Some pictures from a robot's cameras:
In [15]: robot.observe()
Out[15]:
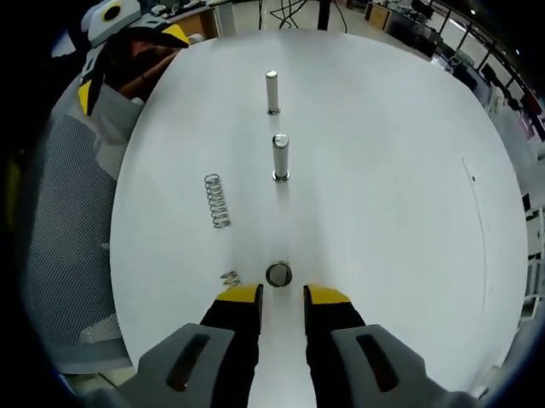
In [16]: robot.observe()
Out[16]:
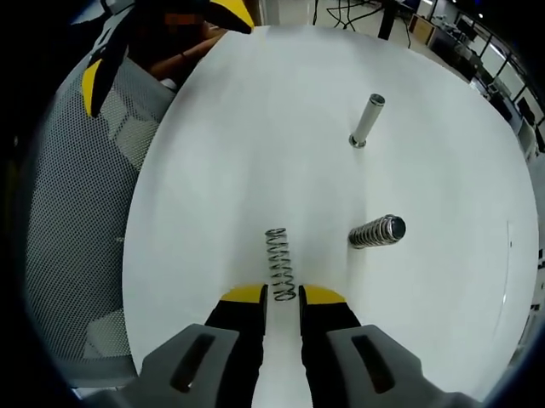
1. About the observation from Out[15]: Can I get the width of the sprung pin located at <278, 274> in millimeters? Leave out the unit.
23
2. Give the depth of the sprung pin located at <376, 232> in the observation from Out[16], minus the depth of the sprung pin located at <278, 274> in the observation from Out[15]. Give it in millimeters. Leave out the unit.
-61
